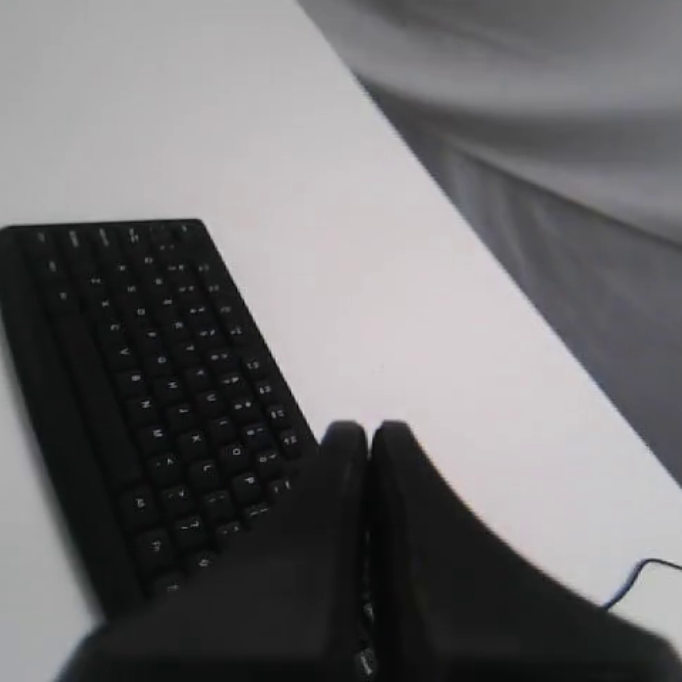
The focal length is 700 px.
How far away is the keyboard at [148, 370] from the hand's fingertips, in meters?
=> 0.319
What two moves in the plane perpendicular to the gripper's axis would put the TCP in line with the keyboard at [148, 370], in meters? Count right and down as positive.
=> [-0.123, 0.103]
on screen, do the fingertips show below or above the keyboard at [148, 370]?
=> below
